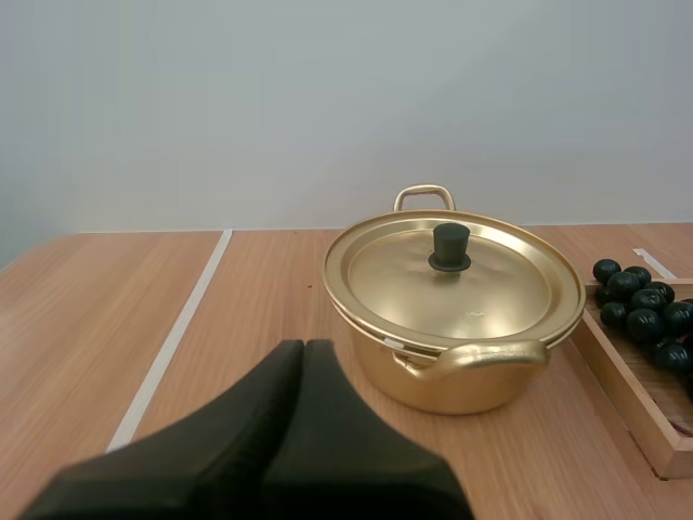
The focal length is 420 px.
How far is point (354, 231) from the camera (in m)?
0.33
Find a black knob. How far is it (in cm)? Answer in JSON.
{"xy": [450, 247], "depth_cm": 27.0}
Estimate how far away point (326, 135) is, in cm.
44.5
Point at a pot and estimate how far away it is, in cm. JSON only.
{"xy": [456, 336], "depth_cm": 23.4}
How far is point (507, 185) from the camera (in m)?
0.47
